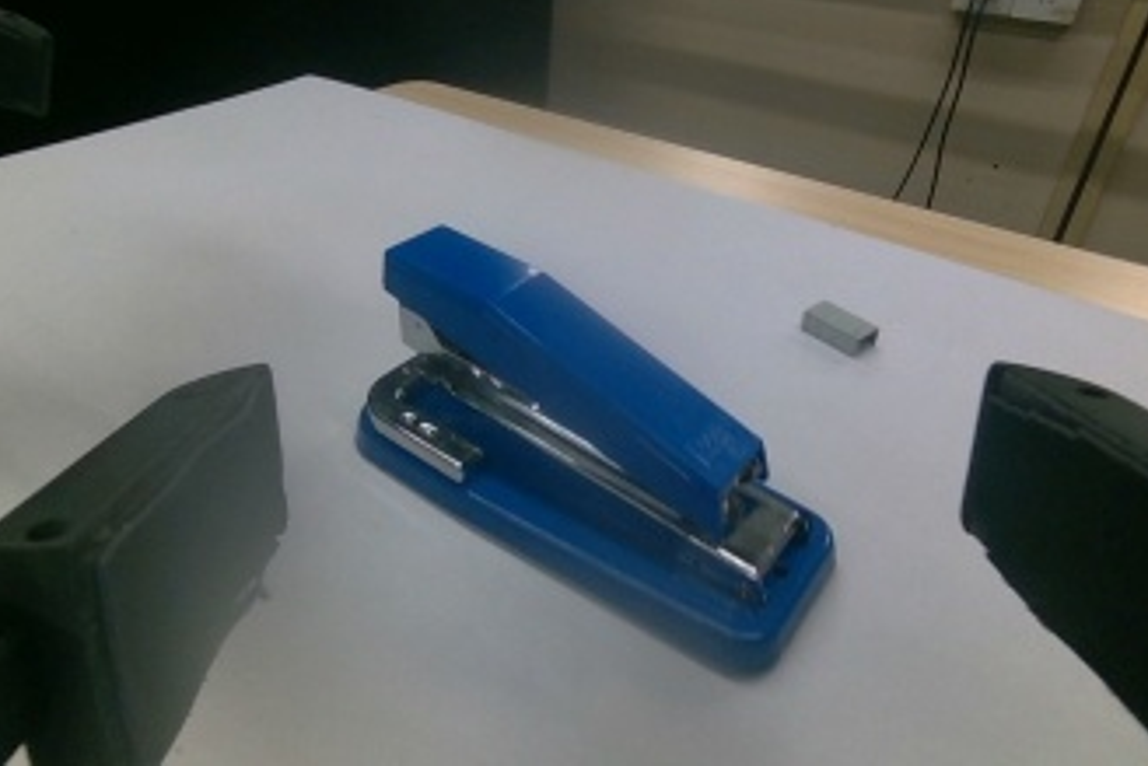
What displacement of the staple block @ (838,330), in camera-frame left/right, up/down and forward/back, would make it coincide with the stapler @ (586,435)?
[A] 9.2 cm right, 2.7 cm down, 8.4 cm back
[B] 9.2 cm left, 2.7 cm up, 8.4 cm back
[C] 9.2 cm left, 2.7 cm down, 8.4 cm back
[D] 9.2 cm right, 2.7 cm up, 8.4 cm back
C

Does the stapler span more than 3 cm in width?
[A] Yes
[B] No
A

